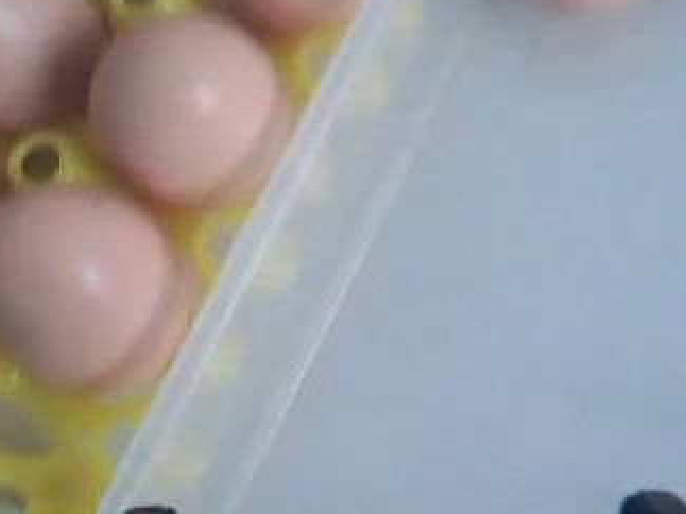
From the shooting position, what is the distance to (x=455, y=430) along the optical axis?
0.25m

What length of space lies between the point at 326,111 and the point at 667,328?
0.10 meters

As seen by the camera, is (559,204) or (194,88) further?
(559,204)

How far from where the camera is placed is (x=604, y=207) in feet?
0.84

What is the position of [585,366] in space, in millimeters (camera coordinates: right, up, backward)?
(58, -26, -248)

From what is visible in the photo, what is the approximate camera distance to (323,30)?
0.748 feet

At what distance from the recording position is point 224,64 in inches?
8.42

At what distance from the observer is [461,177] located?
0.872ft

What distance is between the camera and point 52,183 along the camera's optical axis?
225 millimetres

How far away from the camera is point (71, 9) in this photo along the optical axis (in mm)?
231

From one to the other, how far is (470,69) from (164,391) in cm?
11.4

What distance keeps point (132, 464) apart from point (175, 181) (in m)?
0.07

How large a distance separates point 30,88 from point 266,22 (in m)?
0.05

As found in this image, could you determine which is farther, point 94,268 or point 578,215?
point 578,215

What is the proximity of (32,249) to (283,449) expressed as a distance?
0.285ft

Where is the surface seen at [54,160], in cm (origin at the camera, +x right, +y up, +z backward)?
(-6.3, 2.1, -23.4)

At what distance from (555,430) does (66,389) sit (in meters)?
0.11

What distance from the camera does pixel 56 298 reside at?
0.20 meters

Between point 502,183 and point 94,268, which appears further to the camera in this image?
point 502,183

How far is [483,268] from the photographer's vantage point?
25.9cm

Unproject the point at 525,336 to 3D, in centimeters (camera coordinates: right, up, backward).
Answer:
(4.4, -1.9, -25.2)
